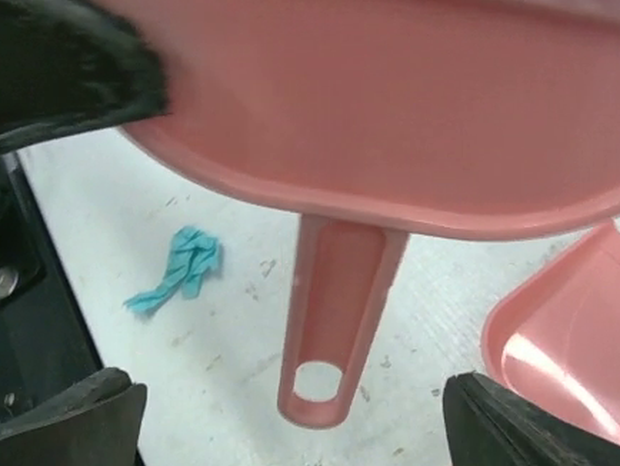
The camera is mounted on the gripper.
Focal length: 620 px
- How far in front of the tool tip does the pink dustpan at (612, 345) sit along the tool axis, ignoring sideways offset (mm)? A rough figure will do.
- about 130mm
- How much reach is still needed along the approach axis to get level with the handle at (350, 252) (mm)? A rough figure will do.
- about 10mm
- How much left-right adjustment before the fingers are lined up with the pink dustpan at (612, 345) (mm)? A rough figure will do.
- right: 182mm
